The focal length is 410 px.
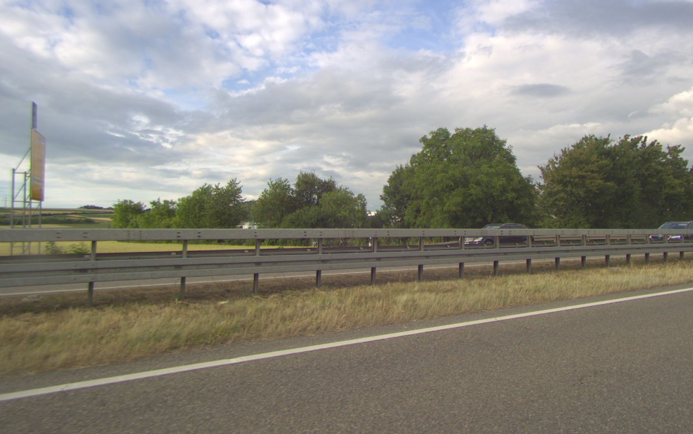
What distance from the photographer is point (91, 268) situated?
253 inches

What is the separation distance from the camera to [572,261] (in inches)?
520

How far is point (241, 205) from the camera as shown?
66.9 meters

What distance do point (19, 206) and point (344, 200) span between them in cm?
4327

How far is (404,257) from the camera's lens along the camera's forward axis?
9.15 meters

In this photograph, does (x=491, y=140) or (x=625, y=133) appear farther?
(x=625, y=133)

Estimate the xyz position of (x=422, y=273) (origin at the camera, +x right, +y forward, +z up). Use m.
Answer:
(1.96, 10.40, -1.39)

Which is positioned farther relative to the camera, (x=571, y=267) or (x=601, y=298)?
(x=571, y=267)

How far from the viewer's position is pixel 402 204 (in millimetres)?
43078

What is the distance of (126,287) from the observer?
7.85 m

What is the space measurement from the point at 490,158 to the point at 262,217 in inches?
1658

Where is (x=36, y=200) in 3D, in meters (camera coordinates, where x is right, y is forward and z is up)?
(-12.53, 17.04, 0.65)

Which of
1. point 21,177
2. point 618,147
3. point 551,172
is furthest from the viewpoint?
point 618,147

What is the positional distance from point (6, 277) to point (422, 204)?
3372 cm

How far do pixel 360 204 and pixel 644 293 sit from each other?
170 feet

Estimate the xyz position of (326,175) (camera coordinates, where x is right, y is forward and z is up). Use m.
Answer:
(-3.55, 73.94, 7.32)

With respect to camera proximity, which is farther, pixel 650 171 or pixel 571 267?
pixel 650 171

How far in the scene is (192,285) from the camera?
8164mm

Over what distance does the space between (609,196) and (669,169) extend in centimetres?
1058

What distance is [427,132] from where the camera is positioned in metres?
38.8

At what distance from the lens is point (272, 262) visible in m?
7.73

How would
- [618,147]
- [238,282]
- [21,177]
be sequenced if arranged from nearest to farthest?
[238,282], [21,177], [618,147]

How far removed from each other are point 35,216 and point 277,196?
51.7m
